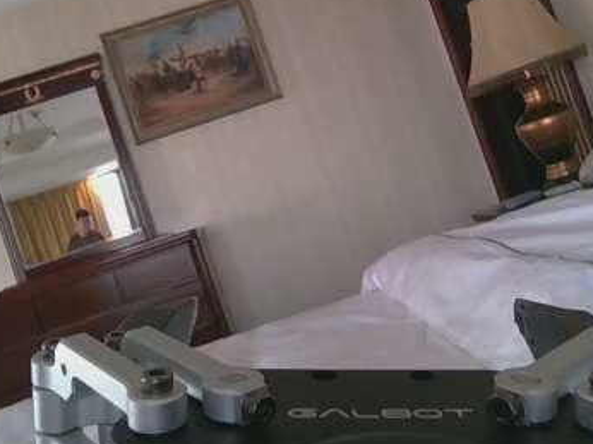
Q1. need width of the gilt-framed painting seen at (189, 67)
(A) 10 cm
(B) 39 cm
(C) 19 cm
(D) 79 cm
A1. (D) 79 cm

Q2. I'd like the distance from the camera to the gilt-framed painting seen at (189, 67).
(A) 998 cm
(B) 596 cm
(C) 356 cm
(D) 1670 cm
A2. (C) 356 cm

